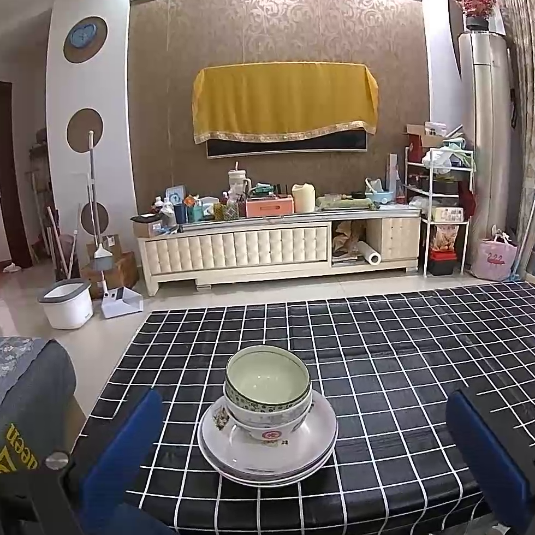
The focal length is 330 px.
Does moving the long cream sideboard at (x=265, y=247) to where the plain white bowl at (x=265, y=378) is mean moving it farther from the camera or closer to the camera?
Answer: closer
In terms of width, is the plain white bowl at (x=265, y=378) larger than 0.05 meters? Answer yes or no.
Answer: yes
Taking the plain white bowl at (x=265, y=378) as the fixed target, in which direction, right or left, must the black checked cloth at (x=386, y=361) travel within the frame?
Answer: left
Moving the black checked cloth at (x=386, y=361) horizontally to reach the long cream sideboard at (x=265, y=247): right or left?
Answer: left
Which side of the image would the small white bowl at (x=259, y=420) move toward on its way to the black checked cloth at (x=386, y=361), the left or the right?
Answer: right
